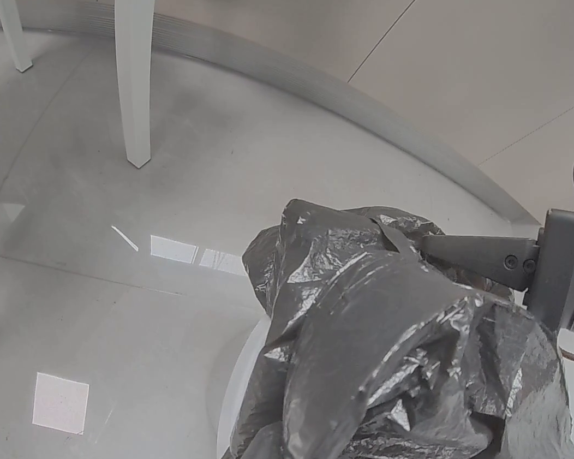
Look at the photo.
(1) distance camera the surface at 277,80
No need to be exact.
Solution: Around 57 centimeters
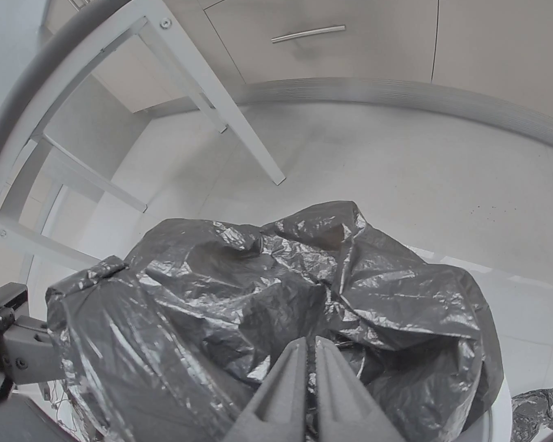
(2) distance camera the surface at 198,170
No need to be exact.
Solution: Around 62 centimeters
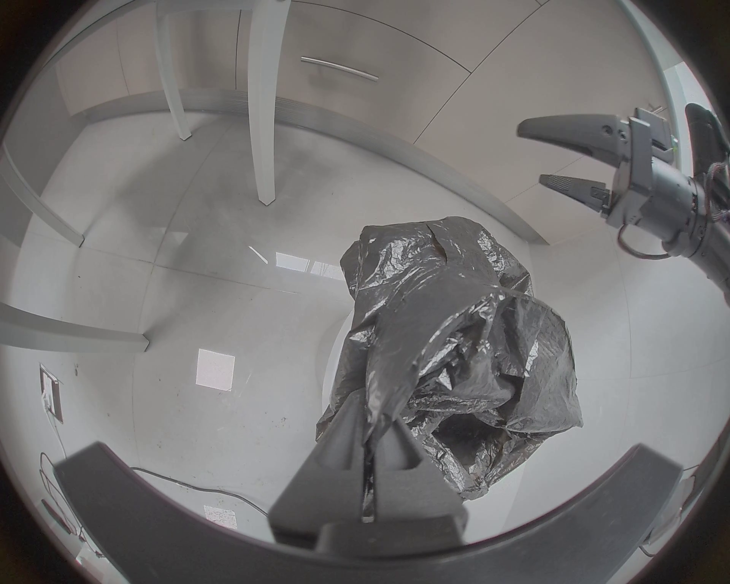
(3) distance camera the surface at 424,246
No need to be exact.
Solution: Around 10 centimeters
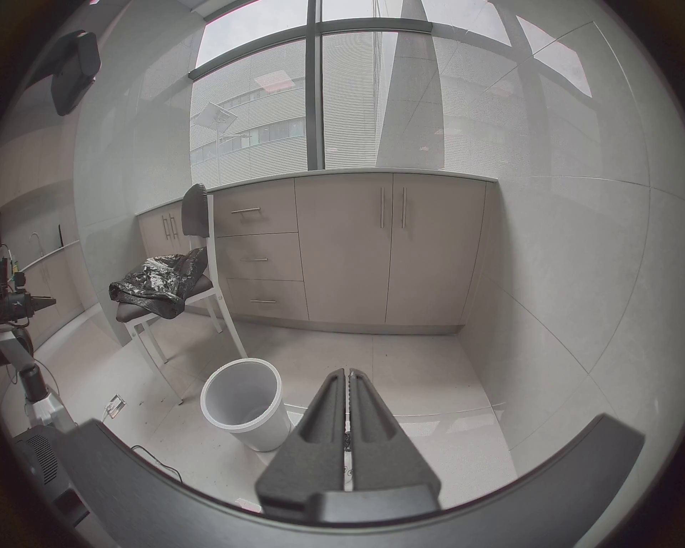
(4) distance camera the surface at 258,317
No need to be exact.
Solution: Around 103 centimeters
